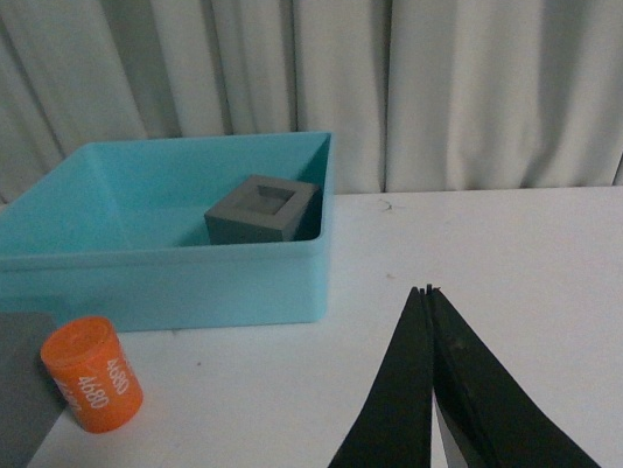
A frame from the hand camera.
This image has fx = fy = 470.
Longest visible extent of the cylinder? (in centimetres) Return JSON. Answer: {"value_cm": 8.9}
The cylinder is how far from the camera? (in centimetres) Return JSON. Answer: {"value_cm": 32.0}
